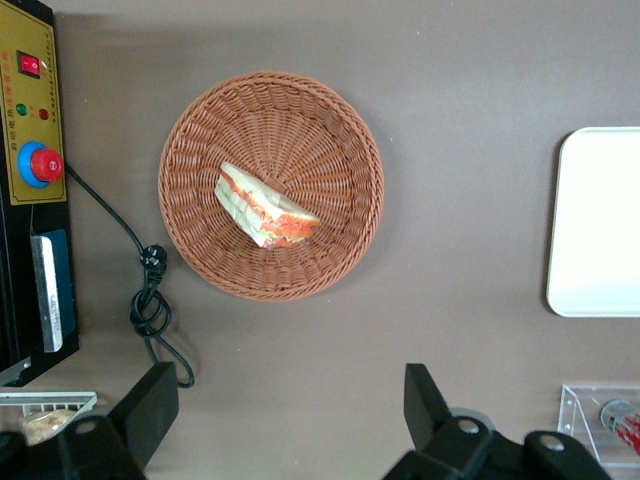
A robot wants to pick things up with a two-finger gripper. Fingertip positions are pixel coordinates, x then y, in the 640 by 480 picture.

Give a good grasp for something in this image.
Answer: [[134, 289], [174, 328]]

